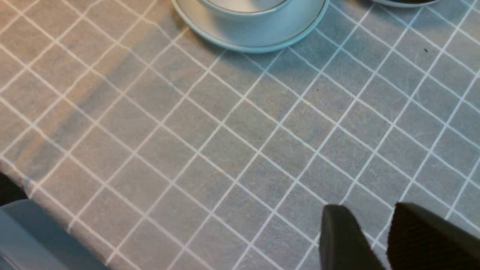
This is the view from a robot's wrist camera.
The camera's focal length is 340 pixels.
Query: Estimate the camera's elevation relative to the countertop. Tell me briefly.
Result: It's 33.4 cm up.
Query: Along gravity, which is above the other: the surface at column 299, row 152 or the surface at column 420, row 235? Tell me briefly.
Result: The surface at column 420, row 235 is higher.
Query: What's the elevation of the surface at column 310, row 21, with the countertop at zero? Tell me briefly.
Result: Its height is 1.6 cm.
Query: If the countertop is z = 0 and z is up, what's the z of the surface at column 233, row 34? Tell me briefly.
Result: It's 1.5 cm up.
